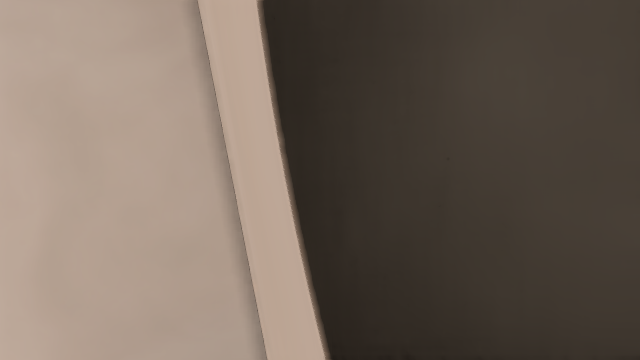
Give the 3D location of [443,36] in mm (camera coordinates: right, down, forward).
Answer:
(44, -52, 143)

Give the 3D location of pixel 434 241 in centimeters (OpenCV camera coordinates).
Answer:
(5.2, 2.8, 17.9)

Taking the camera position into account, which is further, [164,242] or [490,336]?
[164,242]

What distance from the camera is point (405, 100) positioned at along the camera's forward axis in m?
0.180

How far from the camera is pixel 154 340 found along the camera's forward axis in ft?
2.896

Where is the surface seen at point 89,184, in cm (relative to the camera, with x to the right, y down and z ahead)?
(-48.9, 1.0, 84.3)

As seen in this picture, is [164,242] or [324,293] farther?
[164,242]

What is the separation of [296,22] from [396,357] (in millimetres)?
285

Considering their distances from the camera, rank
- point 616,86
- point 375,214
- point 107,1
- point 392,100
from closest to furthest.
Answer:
point 616,86, point 392,100, point 375,214, point 107,1

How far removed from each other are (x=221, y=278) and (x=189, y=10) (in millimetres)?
604

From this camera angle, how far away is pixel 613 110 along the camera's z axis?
8.6cm

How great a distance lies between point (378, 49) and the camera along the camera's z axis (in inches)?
7.81

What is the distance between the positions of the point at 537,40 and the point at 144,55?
2.966 feet

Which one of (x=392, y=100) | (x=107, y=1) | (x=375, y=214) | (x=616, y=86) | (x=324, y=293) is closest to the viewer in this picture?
(x=616, y=86)

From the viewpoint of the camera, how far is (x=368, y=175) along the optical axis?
0.813 ft

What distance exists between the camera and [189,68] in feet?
2.890

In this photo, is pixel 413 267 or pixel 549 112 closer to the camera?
pixel 549 112

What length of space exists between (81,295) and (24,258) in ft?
0.442

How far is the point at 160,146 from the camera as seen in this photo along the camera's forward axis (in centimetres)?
87.3

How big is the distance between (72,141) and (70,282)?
0.298 metres

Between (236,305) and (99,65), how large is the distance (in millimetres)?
604

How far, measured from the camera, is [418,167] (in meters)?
0.181

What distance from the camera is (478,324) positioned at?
0.156 m
